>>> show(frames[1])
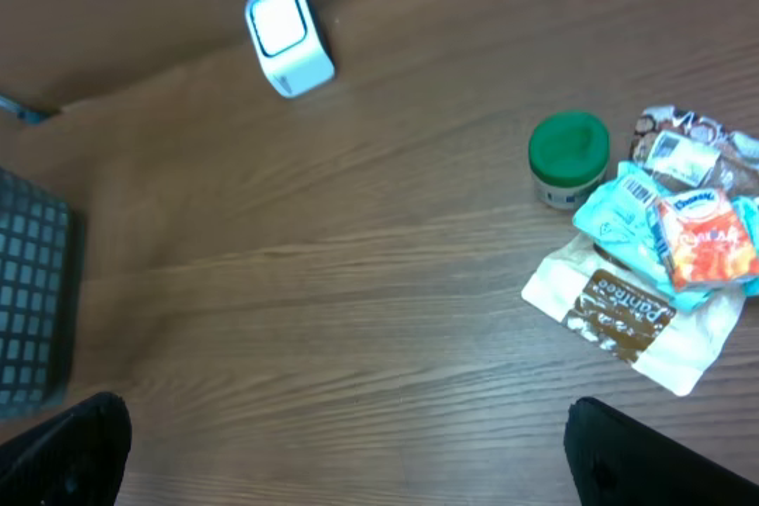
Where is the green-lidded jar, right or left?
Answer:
right
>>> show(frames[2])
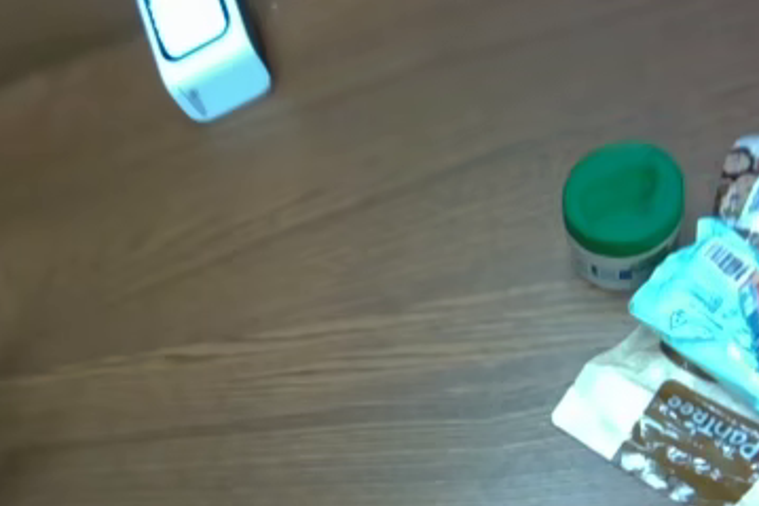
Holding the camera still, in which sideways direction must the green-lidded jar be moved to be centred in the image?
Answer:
left
